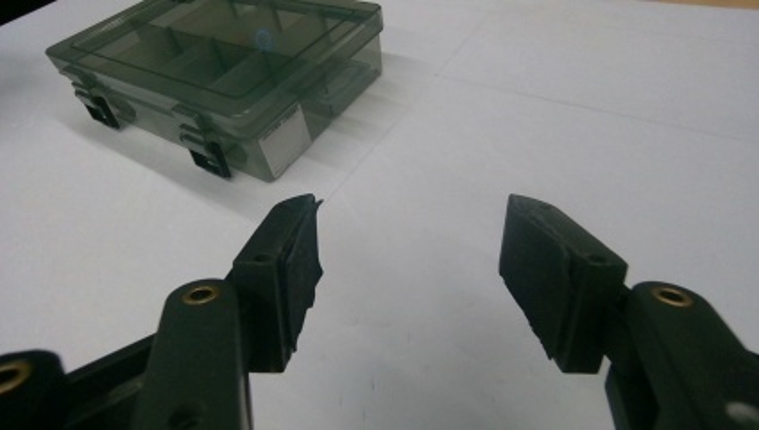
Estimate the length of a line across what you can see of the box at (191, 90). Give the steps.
Physical size: about 19.1 cm
Edge pixels: (76, 90), (362, 90)
Apparent size = 362 - 76 = 286 px
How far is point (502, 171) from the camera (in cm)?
21.0
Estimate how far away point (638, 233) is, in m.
0.18
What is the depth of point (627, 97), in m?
0.24
